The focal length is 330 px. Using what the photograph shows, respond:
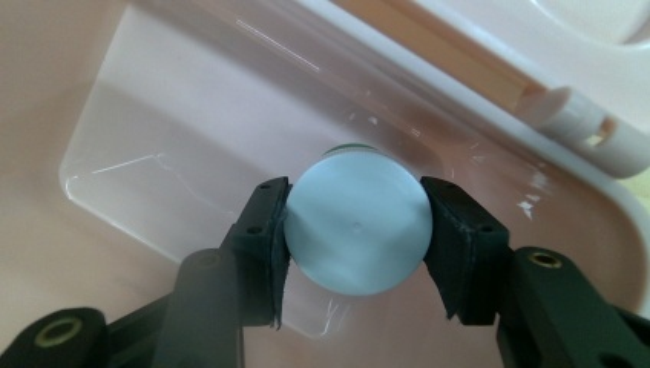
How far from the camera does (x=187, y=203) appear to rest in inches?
8.08

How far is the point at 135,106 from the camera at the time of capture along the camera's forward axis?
19.5 cm

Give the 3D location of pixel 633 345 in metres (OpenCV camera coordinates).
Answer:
(0.045, 0.024, 0.049)

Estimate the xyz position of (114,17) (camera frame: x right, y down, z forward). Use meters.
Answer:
(-0.117, -0.093, 0.184)

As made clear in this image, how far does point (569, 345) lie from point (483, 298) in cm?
2.7

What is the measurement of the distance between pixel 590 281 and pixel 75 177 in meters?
0.252

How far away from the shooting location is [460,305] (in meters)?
0.077

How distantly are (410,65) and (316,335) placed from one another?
0.657 feet

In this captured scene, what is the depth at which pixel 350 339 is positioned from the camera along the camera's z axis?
219 mm

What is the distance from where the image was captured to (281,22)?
0.179m

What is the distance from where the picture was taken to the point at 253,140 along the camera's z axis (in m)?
0.195

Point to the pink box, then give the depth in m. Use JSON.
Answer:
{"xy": [152, 154], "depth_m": 0.200}

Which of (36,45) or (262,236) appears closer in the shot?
(262,236)

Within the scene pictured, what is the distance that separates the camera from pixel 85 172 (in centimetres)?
20.5

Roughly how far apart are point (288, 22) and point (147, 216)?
0.144m

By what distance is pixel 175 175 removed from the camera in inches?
7.97

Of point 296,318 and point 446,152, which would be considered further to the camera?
point 296,318

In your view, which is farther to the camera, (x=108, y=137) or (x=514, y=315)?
(x=108, y=137)
